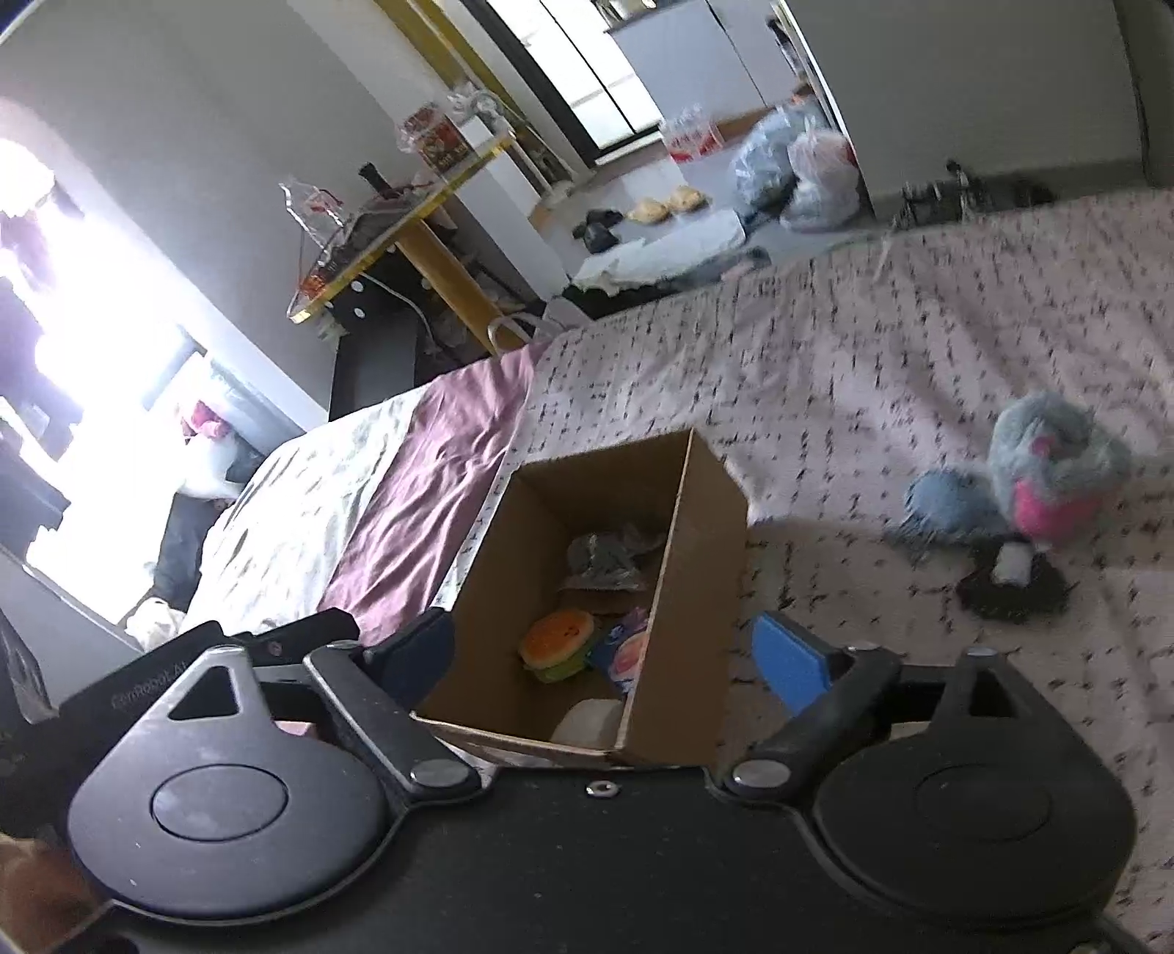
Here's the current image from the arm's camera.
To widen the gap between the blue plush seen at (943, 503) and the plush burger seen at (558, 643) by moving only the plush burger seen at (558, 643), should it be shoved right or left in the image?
left
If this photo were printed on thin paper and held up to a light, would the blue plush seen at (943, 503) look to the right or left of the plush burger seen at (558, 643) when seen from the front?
right
